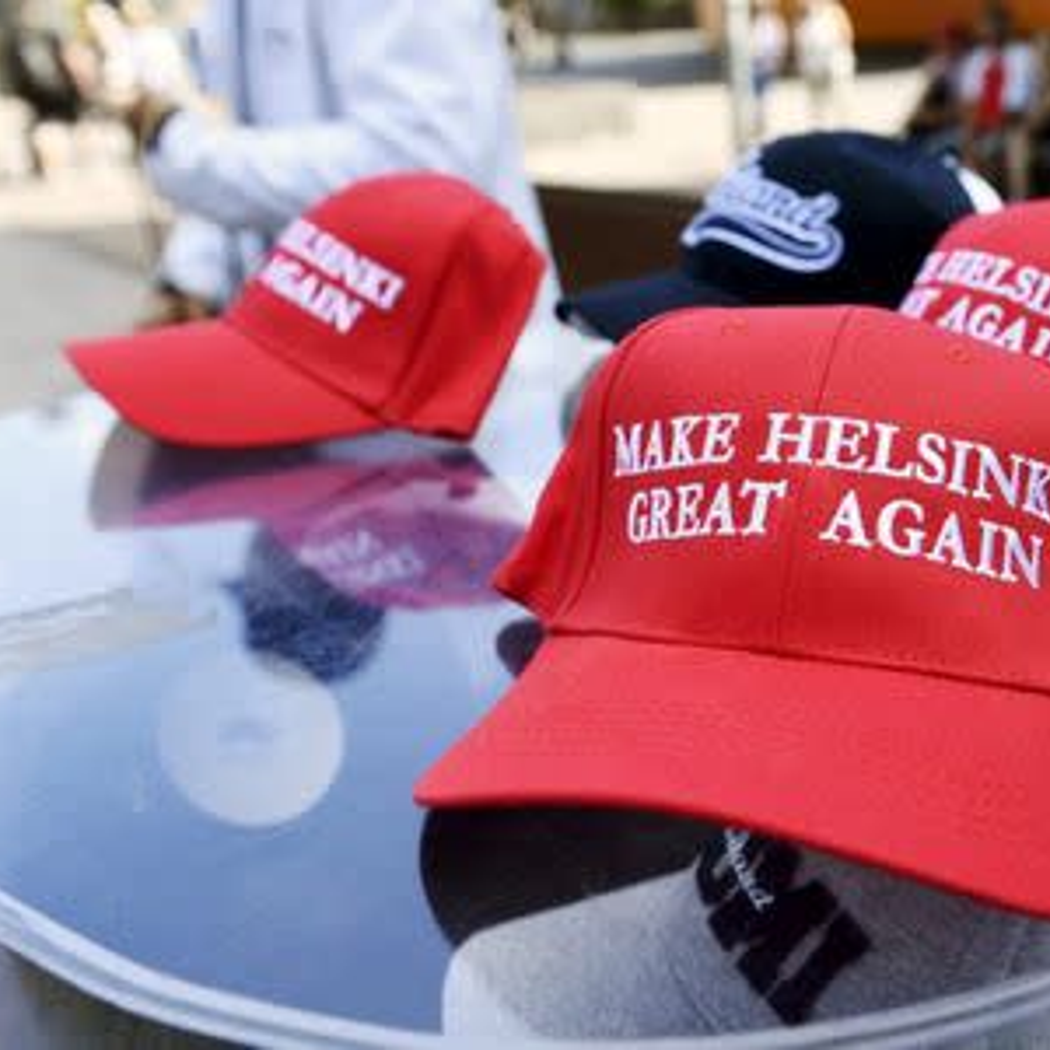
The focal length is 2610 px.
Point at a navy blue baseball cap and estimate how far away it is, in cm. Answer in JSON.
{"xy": [799, 232], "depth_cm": 95.0}
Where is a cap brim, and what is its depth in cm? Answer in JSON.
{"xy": [838, 764], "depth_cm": 64.9}
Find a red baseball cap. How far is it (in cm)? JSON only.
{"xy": [866, 610], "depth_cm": 70.4}
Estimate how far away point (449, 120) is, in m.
1.219
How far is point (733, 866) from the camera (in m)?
0.663
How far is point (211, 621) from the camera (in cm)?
86.9
